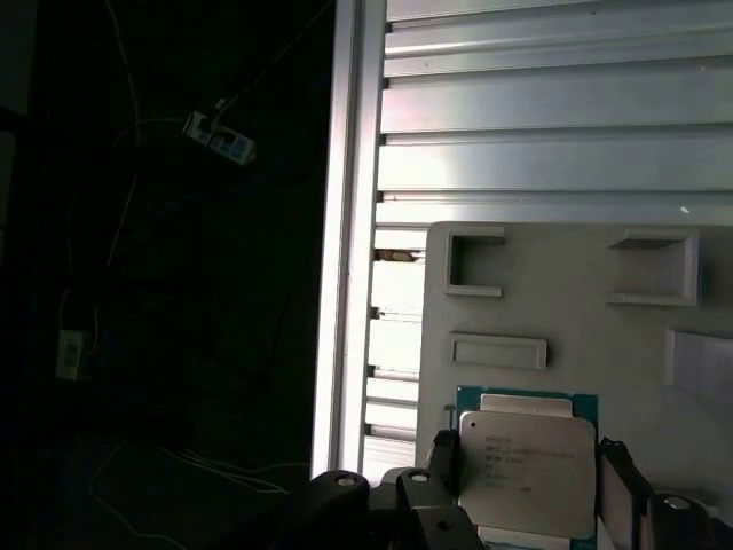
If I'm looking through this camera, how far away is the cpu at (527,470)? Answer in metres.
0.137 m.
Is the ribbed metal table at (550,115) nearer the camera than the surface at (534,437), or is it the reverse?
The surface at (534,437).
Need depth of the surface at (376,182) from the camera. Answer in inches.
12.1 in.
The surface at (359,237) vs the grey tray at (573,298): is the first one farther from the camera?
Yes.
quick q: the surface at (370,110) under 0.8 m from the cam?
Yes.
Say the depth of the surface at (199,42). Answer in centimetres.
117.4 cm.
